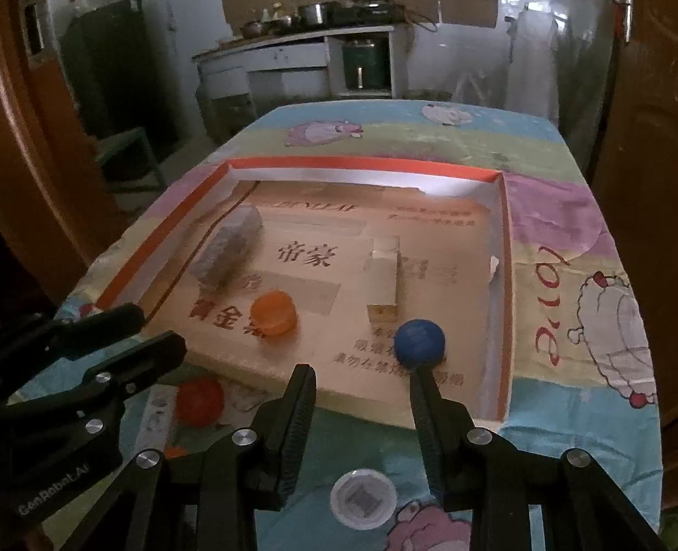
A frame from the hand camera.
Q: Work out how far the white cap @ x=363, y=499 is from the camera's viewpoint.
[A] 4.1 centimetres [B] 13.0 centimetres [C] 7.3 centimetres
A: [B] 13.0 centimetres
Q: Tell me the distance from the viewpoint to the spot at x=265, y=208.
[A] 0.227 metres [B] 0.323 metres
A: [B] 0.323 metres
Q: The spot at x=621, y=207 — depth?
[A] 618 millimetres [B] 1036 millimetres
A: [A] 618 millimetres
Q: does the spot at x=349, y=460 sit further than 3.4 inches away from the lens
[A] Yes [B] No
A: [A] Yes
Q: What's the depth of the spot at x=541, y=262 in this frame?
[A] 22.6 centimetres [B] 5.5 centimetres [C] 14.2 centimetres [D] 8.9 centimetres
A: [A] 22.6 centimetres
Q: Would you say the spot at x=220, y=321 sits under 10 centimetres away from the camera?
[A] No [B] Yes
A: [A] No
